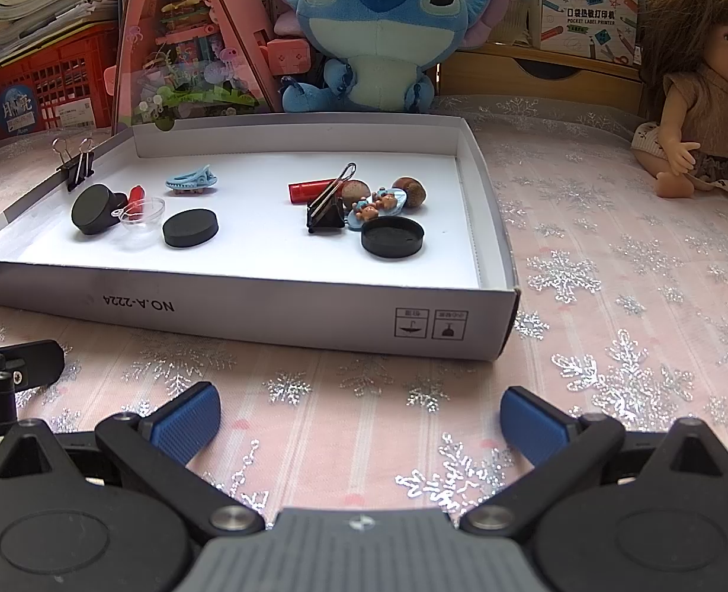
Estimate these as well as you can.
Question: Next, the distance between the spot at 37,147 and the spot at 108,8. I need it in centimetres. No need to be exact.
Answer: 19 cm

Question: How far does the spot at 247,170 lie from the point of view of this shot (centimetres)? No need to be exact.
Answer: 32 cm

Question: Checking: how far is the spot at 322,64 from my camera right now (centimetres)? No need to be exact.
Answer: 36 cm

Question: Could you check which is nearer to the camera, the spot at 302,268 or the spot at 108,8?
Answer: the spot at 302,268

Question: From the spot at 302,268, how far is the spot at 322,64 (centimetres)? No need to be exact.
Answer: 24 cm

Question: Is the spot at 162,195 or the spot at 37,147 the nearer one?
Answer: the spot at 162,195

